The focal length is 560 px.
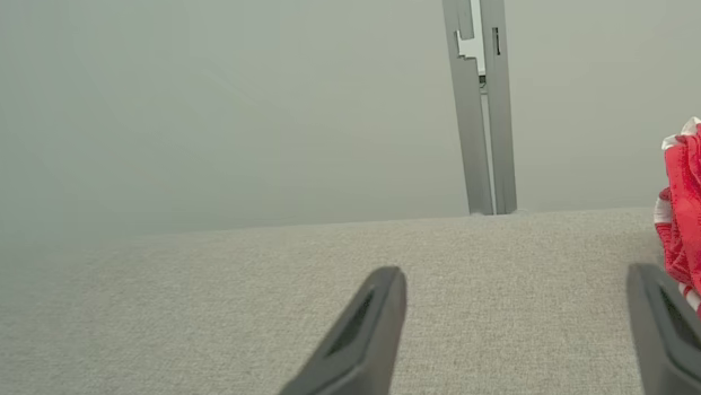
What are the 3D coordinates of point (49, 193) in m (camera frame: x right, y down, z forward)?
(-0.468, -0.003, 1.031)

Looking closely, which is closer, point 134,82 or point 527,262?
point 527,262

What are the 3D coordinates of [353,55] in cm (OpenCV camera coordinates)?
(0.9, -19.3, 80.0)

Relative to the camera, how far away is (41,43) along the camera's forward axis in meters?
0.924

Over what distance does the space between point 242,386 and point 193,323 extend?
0.093 m

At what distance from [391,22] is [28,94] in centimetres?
56.0

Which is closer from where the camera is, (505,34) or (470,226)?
(470,226)

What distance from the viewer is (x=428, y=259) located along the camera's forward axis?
1.453ft

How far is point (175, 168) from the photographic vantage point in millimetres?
948

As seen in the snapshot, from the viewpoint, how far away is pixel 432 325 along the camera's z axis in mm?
350

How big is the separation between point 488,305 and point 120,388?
9.01 inches

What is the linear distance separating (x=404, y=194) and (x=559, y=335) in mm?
554

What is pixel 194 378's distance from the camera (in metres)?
0.358

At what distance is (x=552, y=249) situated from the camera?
1.358 feet

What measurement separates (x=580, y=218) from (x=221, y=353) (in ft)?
1.020

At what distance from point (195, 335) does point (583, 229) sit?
306mm

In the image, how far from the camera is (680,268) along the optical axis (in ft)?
0.935

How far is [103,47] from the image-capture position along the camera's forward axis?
0.901m

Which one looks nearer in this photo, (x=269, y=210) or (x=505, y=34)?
(x=505, y=34)

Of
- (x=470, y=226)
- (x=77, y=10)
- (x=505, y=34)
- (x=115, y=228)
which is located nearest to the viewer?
(x=470, y=226)

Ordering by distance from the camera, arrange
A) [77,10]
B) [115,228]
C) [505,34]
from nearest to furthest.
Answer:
[505,34] → [77,10] → [115,228]

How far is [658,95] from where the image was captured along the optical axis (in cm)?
69.0

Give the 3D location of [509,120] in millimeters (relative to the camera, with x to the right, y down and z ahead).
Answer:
(222, -111, 769)
